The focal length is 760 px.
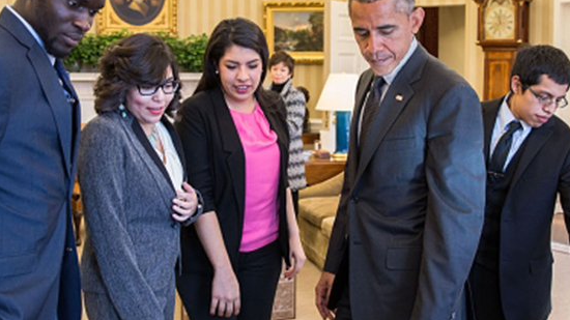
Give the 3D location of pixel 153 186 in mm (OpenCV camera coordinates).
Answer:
(-385, 80, 2282)

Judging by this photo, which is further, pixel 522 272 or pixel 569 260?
pixel 569 260

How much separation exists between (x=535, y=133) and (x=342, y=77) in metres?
5.02

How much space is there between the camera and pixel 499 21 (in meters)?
9.41

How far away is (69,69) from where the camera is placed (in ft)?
32.7

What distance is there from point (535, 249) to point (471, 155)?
812mm

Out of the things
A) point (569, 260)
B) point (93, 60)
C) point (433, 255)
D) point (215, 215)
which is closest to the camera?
point (433, 255)

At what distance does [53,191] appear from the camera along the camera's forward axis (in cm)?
183

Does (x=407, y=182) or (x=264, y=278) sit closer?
(x=407, y=182)

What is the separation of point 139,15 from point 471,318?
9.08 metres

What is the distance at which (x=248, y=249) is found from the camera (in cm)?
282

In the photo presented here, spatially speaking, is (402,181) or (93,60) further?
(93,60)

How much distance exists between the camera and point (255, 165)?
9.19 ft

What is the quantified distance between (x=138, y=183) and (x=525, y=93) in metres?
1.41

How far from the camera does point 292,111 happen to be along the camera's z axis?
6887mm

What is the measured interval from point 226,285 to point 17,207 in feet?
3.37

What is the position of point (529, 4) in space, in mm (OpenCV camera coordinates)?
(3024, -1930, 9311)

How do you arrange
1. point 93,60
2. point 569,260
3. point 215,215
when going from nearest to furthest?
point 215,215 → point 569,260 → point 93,60

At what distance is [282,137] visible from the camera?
2934 mm

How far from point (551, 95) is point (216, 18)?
9003mm

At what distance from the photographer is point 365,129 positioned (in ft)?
7.65

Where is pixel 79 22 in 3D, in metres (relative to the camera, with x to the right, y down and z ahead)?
(-0.48, -0.32, 1.85)

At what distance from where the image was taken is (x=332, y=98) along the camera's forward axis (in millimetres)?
7510
